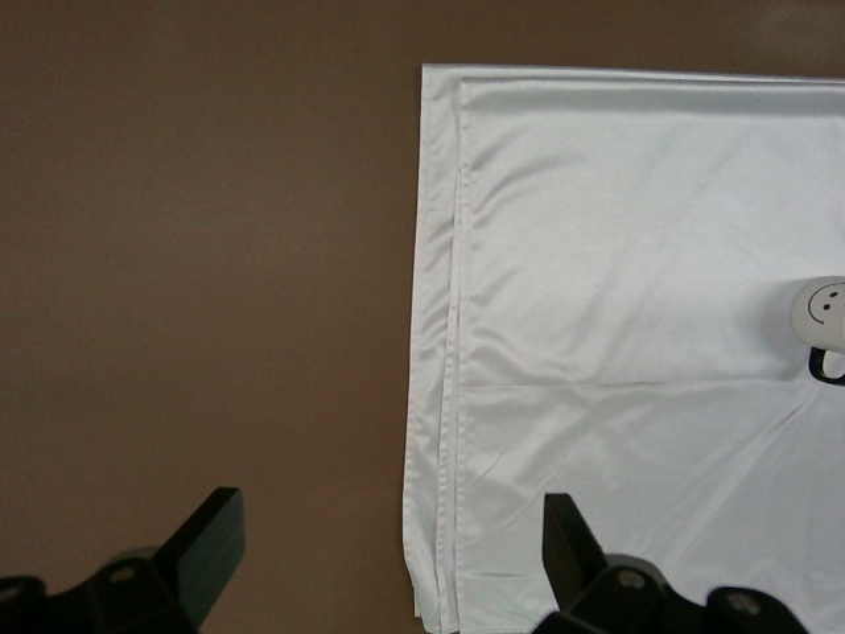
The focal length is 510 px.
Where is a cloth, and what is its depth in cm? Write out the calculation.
Position in the image: (623, 227)
Endpoints: (411, 350), (807, 350)
Size in the image = 807 - 411 = 396 px
Real size ~ 48.2 cm
Depth = focal length * real size / size in the image = 510 * 48.2 / 396 = 62.1 cm
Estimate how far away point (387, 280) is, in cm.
60.9
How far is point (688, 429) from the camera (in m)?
0.629
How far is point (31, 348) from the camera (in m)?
0.617
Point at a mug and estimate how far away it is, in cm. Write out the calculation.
Position in the image: (816, 313)
Endpoints: (817, 278), (817, 379)
Size in the image = 379 - 278 = 101 px
Real size ~ 11.9 cm
Depth = focal length * real size / size in the image = 510 * 11.9 / 101 = 60.1 cm
